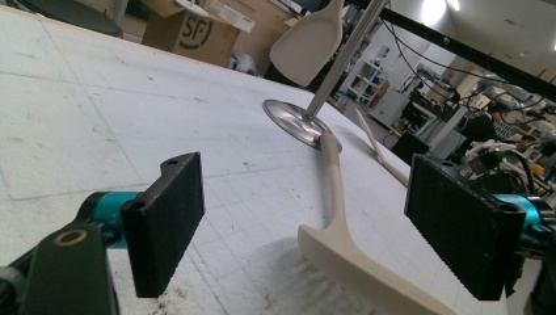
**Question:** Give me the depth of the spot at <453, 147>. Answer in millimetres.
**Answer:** 3138 mm or so.

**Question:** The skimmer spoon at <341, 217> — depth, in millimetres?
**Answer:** 250 mm from the camera.

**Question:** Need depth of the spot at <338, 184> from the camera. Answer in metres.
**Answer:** Estimated at 0.292 m.

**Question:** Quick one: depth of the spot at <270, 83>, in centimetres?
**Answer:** That's 60.8 cm.

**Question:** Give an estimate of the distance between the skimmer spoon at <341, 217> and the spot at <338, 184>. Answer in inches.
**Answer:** The distance is about 1.9 in.

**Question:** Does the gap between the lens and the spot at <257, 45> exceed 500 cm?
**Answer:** No.

